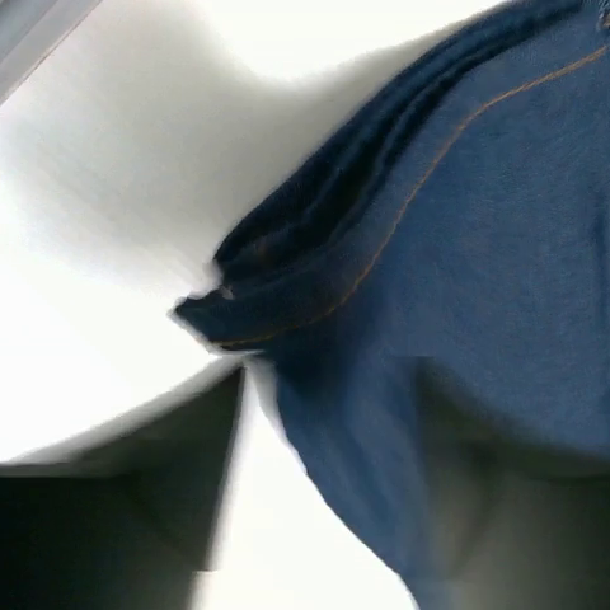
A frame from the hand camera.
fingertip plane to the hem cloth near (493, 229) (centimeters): 6.1
